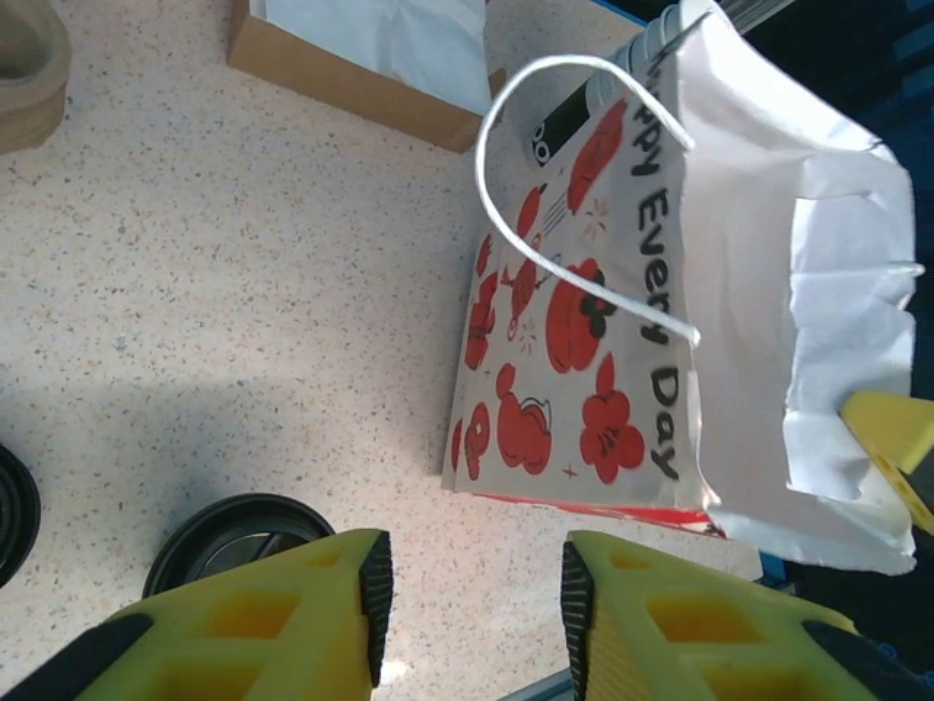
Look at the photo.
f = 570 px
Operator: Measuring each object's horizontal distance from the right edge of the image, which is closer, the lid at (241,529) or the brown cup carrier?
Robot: The lid
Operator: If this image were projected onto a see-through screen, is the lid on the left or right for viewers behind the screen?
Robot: Right
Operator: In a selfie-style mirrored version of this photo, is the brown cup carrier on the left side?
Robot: No
